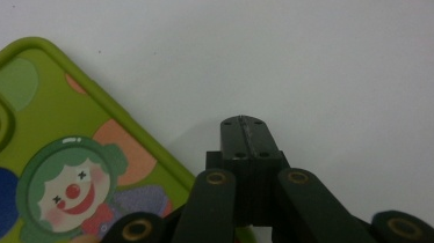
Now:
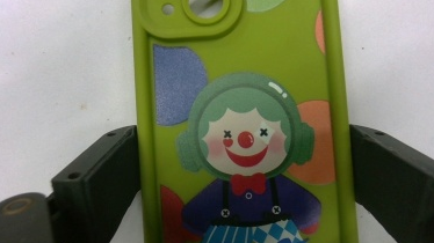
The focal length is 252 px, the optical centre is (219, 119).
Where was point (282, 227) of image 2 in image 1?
out of view
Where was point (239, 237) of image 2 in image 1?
out of view
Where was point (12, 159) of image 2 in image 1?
out of view
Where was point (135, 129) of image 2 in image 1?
out of view
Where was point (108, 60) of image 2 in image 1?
out of view
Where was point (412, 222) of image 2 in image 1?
on the gripper
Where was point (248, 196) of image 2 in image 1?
moved
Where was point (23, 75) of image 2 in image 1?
out of view
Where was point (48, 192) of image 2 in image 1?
out of view
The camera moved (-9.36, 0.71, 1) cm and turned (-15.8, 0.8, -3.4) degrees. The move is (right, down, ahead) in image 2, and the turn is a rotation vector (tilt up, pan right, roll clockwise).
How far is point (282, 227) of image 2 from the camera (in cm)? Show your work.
Match in image 1: out of view, so can't triangulate
Depth ~ 8.1 cm
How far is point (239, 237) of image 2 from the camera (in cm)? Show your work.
Match in image 1: out of view, so can't triangulate
Depth ~ 8.1 cm
